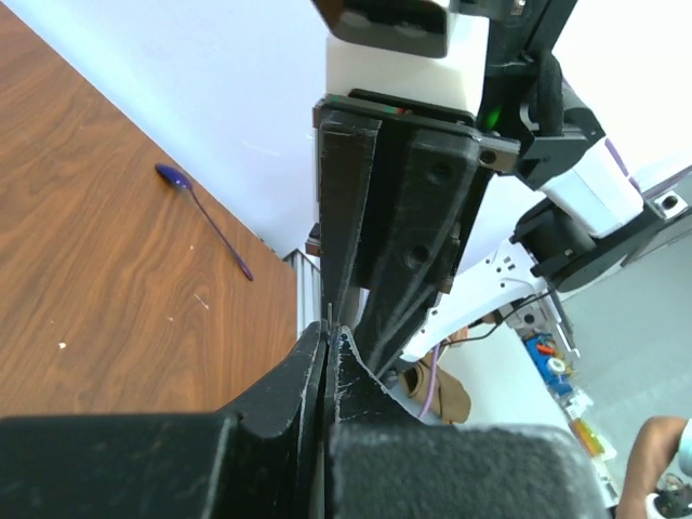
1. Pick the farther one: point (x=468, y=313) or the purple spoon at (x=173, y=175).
The purple spoon at (x=173, y=175).
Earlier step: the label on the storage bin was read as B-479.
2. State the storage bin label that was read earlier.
The storage bin label was read as B-479.
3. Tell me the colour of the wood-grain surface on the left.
The wood-grain surface is brown.
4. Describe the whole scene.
Black gripper fingers reach in from the bottom edge, with a purple spoon lying on a brown wood-grain surface to the left. A black and white robot arm takes up much of the middle and right, in front of white surfaces. In the background at the lower right are assorted colourful items and part of a person's arm.
